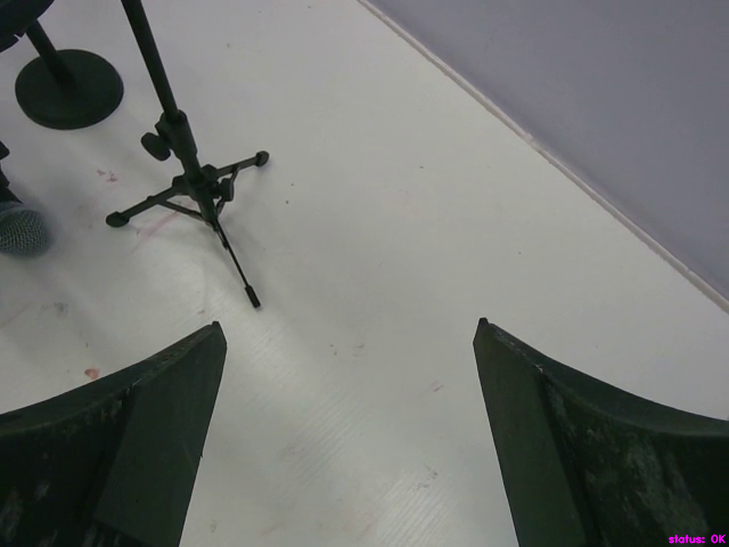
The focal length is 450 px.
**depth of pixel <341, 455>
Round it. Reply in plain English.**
Around 0.40 m.

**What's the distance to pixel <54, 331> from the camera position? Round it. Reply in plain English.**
It's about 0.41 m away.

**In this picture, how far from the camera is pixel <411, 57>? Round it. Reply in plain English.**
The camera is 0.61 m from pixel <411, 57>.

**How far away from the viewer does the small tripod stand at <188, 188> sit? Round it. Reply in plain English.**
Somewhere near 0.40 m.

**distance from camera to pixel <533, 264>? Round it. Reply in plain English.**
0.50 m, roughly.

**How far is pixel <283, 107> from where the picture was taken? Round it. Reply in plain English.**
Somewhere near 0.55 m.

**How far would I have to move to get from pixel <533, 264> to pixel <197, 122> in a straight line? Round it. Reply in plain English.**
0.42 m or so.

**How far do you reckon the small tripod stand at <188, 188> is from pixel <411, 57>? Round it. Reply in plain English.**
Approximately 0.38 m.

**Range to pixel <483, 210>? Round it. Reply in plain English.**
Somewhere near 0.52 m.

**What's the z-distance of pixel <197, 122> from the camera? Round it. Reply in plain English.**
Somewhere near 0.52 m.

